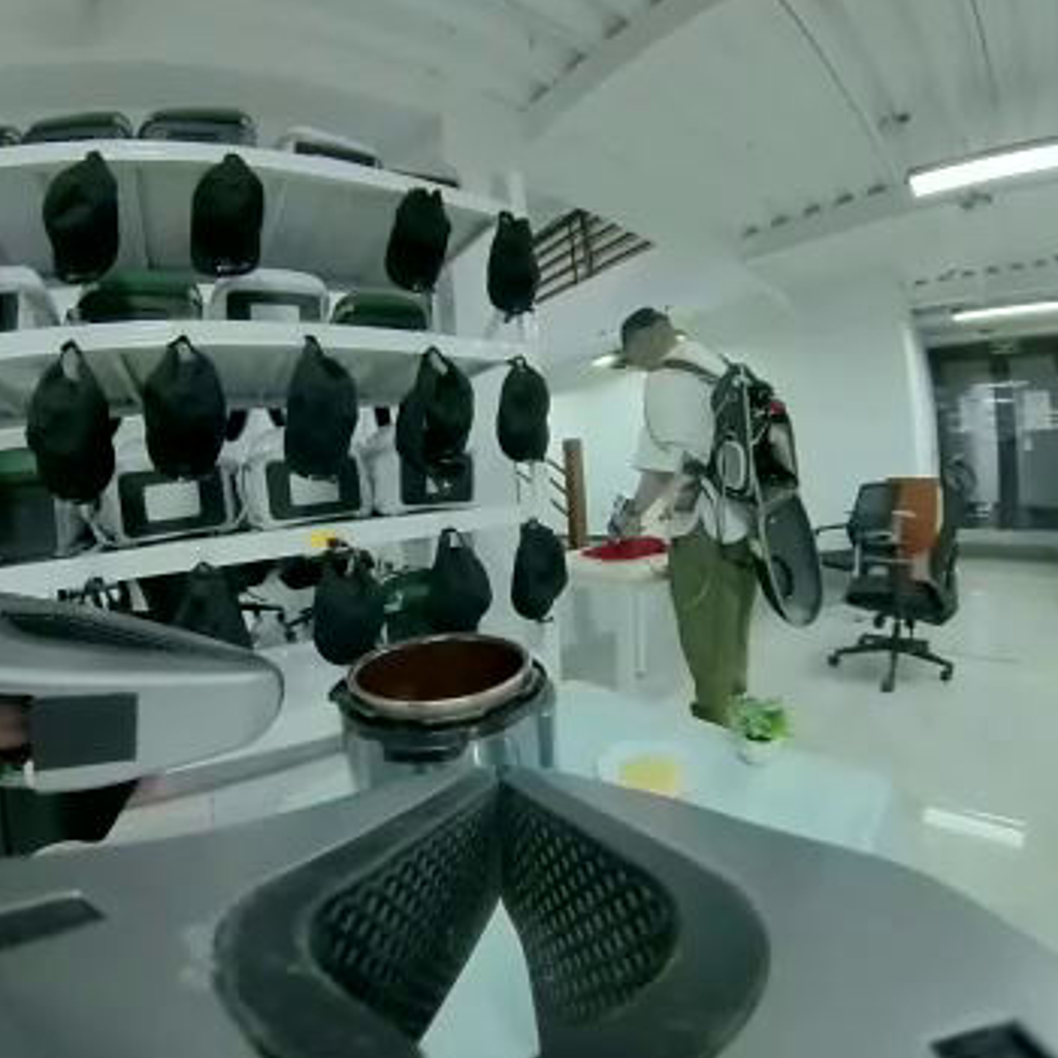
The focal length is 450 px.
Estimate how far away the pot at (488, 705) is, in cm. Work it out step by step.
Physical size ≈ 22.3 cm
Opposite edges: (343, 718), (550, 693)
Apparent size = √((550 − 343)² + (718 − 693)²) = 209 px
Depth = focal length × physical size / apparent size = 450 × 22.3 / 209 = 48.0 cm
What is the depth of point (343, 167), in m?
0.866
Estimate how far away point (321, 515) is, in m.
1.083
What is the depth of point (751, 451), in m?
1.260
